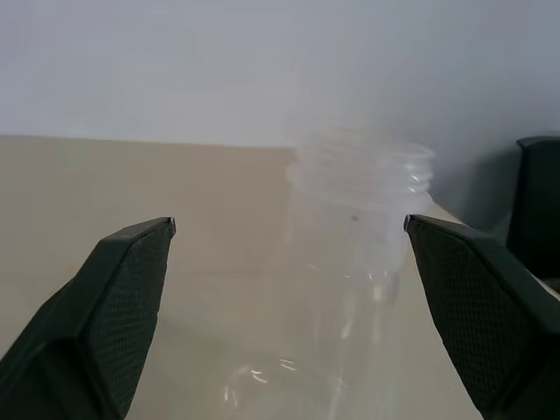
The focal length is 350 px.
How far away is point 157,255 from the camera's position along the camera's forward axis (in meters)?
0.087

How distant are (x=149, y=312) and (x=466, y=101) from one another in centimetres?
90.1

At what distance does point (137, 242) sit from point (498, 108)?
0.957 meters

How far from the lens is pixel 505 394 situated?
0.205 feet

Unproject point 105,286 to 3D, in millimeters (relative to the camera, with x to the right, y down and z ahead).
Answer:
(-30, 14, 61)

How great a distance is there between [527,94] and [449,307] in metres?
0.967

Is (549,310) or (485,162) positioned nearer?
(549,310)

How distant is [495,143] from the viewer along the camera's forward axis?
33.54 inches

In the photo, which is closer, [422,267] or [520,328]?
[520,328]

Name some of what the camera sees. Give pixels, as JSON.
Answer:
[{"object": "clear threaded-neck container", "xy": [359, 219]}]

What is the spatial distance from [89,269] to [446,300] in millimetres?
77

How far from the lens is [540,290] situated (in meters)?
0.062

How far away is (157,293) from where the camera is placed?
8.7 centimetres

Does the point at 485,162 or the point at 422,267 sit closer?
the point at 422,267

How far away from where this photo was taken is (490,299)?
0.215 ft

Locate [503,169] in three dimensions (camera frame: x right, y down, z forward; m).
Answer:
(0.603, -0.106, 0.901)

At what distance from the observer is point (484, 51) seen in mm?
776

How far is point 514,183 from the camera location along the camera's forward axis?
0.915 meters
